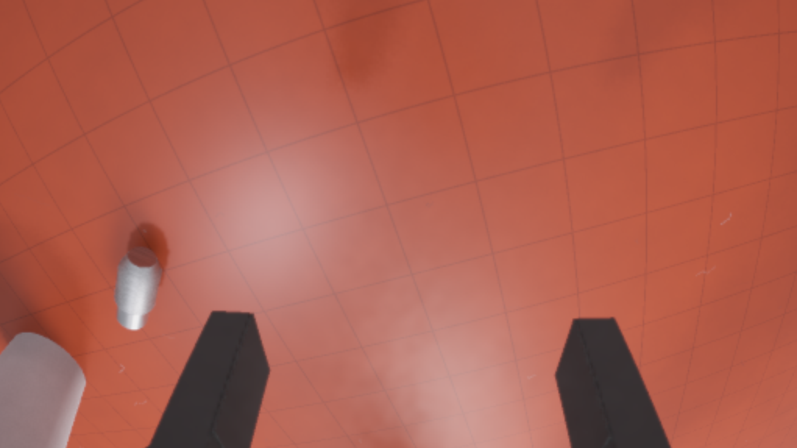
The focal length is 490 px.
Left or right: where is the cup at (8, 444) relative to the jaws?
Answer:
left
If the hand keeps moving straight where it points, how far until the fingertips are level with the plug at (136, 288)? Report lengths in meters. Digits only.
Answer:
0.052
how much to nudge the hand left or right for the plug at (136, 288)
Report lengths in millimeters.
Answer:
110 to the left
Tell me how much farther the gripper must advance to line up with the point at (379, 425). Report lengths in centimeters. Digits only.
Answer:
7.3
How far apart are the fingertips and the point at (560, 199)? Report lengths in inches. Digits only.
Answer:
3.9
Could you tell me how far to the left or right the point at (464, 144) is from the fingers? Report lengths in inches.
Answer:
0.7 to the right
